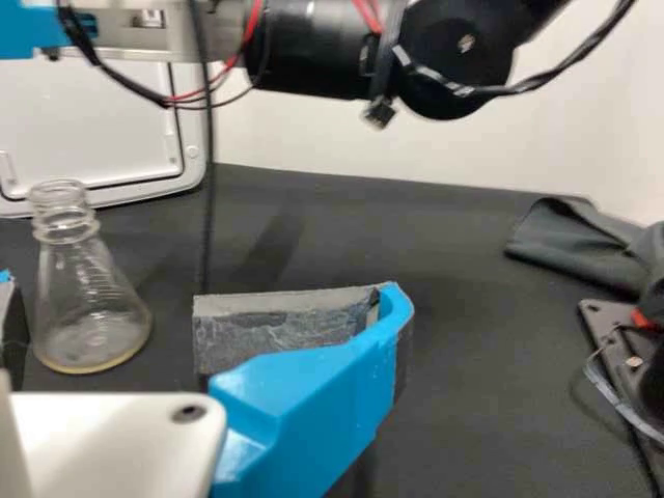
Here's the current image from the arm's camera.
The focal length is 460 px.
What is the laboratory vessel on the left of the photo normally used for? It is normally used for holding, mixing and swirling liquids in a laboratory.
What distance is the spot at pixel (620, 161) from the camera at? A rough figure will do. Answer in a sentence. It's 688 mm away.
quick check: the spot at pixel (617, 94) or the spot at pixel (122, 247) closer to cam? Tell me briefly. Closer: the spot at pixel (122, 247)
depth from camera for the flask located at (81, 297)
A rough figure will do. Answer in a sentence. It's roughly 334 mm from the lens.
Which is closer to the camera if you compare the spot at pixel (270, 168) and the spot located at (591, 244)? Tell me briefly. Closer: the spot located at (591, 244)
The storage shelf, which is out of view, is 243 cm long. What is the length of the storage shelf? The storage shelf is 243 cm long.
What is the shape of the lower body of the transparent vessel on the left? The lower body of the vessel is conical, widening towards its base.
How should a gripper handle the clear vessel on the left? The gripper should hold it gently and keep it upright, as it may break if it is squeezed or dropped.
